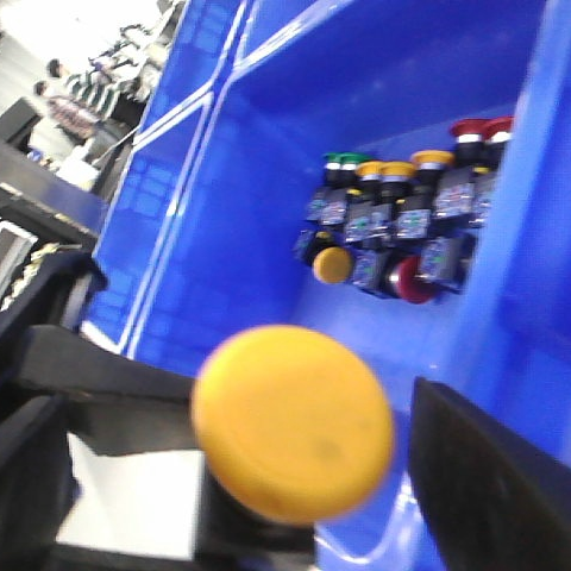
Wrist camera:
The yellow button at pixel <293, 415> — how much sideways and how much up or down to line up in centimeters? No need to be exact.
right 1, up 0

